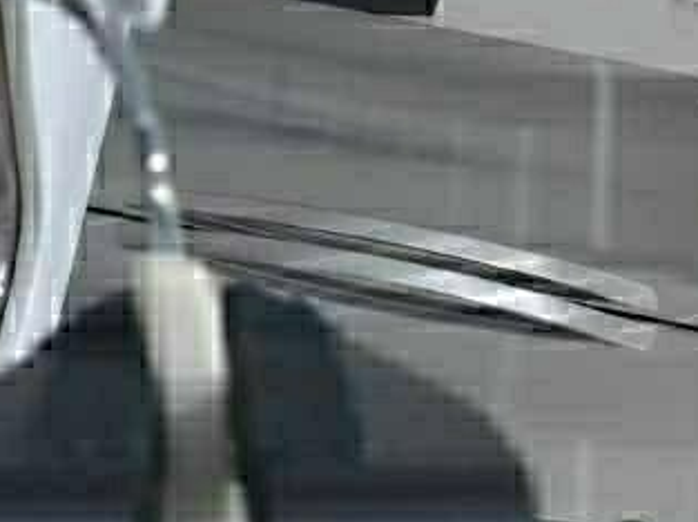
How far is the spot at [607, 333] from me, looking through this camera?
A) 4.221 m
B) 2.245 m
B
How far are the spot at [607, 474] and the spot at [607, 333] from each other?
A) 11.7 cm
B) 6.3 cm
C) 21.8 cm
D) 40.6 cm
C
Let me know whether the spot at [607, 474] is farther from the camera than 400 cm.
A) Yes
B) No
B
